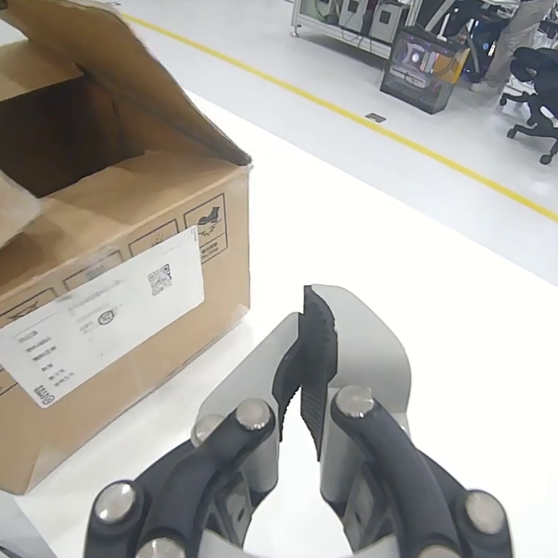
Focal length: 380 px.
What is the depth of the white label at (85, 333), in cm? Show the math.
Real size ≈ 13.3 cm
Edge pixels: (11, 374), (201, 271)
Size in the image = √((201 - 11)² + (374 - 271)²) = 216 px
Distance from the camera = focal length × real size / size in the image = 380 × 13.3 / 216 = 23.4 cm
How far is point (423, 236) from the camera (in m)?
0.54
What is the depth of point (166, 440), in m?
0.31
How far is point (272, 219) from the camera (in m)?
0.52
